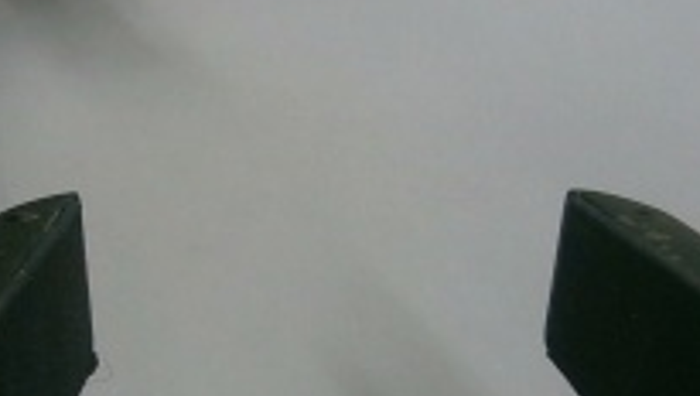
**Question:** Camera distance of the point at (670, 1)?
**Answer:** Around 249 millimeters.

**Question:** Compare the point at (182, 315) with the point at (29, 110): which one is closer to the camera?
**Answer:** The point at (182, 315), by the look of it.

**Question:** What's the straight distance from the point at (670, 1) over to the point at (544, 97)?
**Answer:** I'd say 57 millimeters.

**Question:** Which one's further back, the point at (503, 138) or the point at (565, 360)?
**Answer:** The point at (503, 138).

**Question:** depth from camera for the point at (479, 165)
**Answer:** Maybe 213 millimeters.

